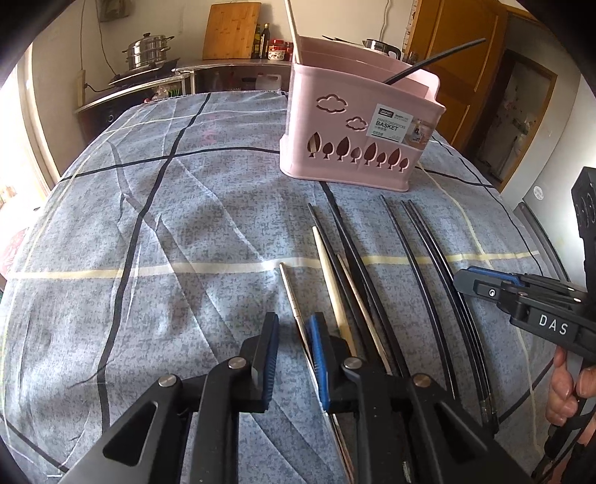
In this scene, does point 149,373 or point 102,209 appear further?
point 102,209

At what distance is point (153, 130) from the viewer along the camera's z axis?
0.26m

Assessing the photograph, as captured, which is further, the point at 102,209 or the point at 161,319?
the point at 102,209

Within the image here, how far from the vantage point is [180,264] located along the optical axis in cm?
13.8

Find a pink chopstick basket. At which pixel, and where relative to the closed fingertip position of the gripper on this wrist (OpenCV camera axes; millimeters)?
(357,134), offset (56, -148, 48)

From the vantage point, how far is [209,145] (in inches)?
9.05

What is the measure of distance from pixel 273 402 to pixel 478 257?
0.23 m

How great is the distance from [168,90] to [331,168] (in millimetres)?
1204

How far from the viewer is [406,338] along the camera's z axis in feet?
0.42

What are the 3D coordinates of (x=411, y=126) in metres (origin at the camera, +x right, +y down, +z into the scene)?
(0.108, -0.125, 0.166)

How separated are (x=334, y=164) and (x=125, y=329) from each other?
220 mm

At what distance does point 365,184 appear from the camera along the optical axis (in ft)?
0.72

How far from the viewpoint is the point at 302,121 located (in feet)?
0.56

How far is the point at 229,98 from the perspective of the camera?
0.36m

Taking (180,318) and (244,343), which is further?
(180,318)

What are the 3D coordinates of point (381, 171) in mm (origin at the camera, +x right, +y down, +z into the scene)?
(89, -92, 213)

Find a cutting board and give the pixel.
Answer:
(231, 29)

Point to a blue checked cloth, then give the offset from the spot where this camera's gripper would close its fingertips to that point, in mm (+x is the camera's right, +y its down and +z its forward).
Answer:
(156, 231), offset (-105, -57, 19)

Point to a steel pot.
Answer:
[148,50]

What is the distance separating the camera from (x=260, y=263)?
0.15m

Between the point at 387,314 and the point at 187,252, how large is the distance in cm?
13.9
